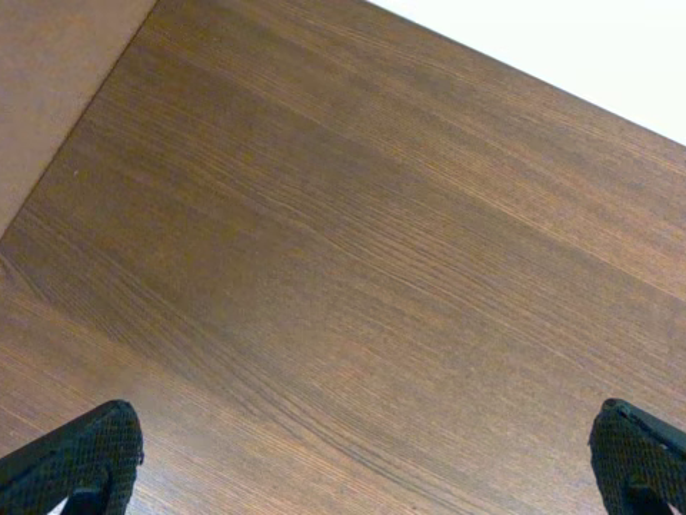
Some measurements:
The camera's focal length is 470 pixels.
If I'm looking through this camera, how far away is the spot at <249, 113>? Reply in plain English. The camera is separated from the spot at <249, 113> by 47.9 centimeters.
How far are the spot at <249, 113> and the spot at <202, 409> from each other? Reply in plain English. The distance of the spot at <249, 113> from the spot at <202, 409> is about 29.1 centimeters.
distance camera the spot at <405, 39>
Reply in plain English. The spot at <405, 39> is at a depth of 48.5 centimeters.
